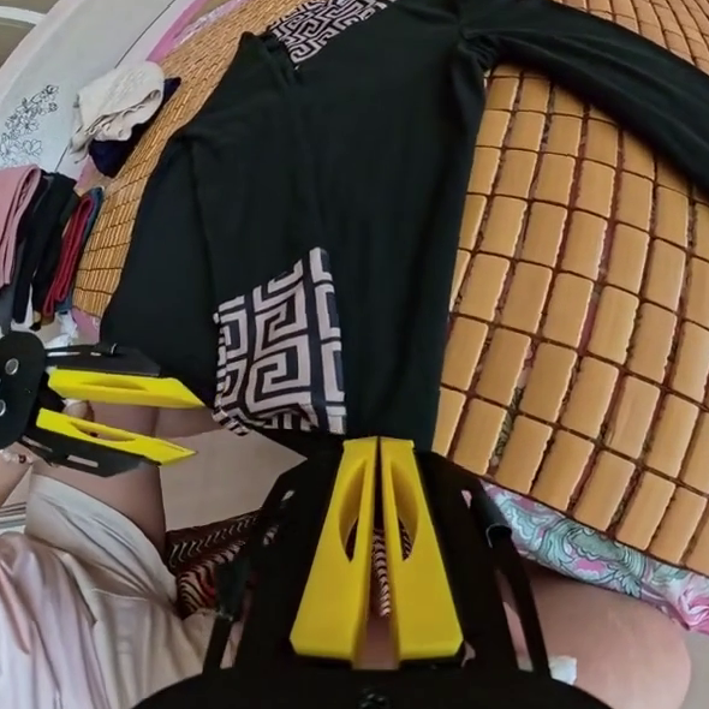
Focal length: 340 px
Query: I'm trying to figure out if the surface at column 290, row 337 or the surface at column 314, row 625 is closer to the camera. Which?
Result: The surface at column 314, row 625.
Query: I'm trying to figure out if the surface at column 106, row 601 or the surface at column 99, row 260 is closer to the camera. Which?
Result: The surface at column 106, row 601.
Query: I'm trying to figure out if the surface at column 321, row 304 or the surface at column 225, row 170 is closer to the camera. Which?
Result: The surface at column 321, row 304.
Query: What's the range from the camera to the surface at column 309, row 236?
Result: 25.1 centimeters.
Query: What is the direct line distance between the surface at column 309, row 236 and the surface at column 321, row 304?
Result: 6.4 centimeters.
